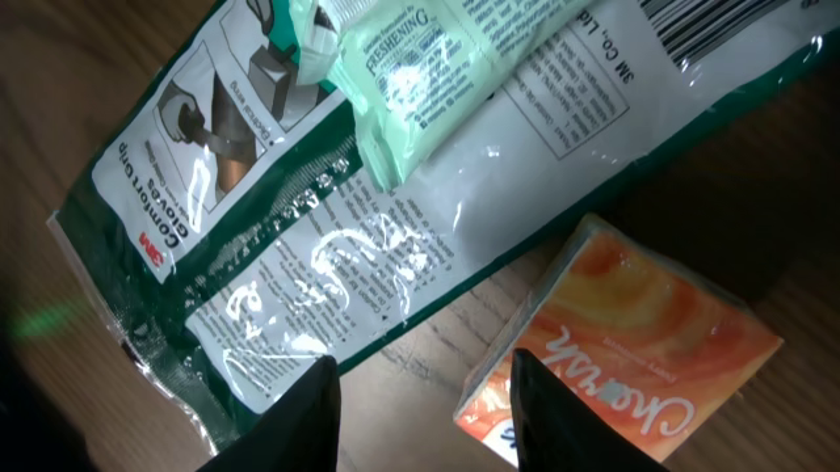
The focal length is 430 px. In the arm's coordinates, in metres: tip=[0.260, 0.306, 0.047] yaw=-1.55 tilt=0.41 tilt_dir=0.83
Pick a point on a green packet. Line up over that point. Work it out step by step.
Green packet: at (257, 266)
Where the gripper would land: (465, 309)
Gap right in the image ≈ -0.077 m
Gap up in the image ≈ 0.013 m
Image right, in the arm's axes = (cos(yaw), sin(yaw)) = (cos(-1.55), sin(-1.55)) = (0.021, -1.000)
Image up, in the arm's axes = (-sin(yaw), cos(yaw)) = (1.000, 0.021)
Move = gap right × image right + gap up × image up = -0.077 × (0.021, -1.000) + 0.013 × (1.000, 0.021) = (0.011, 0.077) m
New position = tip + move = (0.260, 0.306) + (0.011, 0.077) = (0.271, 0.383) m
Length of the move = √(0.011² + 0.077²) = 0.078 m
Lined up to begin with (within 0.02 m)? 0.078 ≥ 0.02, so no
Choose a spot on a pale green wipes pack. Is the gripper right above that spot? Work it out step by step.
Pale green wipes pack: at (418, 57)
Where the gripper would land: (465, 309)
Gap right in the image ≈ -0.006 m
Gap up in the image ≈ 0.076 m
Image right, in the arm's axes = (cos(yaw), sin(yaw)) = (cos(-1.55), sin(-1.55)) = (0.021, -1.000)
Image up, in the arm's axes = (-sin(yaw), cos(yaw)) = (1.000, 0.021)
Move = gap right × image right + gap up × image up = -0.006 × (0.021, -1.000) + 0.076 × (1.000, 0.021) = (0.076, 0.008) m
New position = tip + move = (0.260, 0.306) + (0.076, 0.008) = (0.336, 0.314) m
Length of the move = √(0.076² + 0.008²) = 0.076 m
Lined up (within 0.02 m)? 0.076 ≥ 0.02, so no
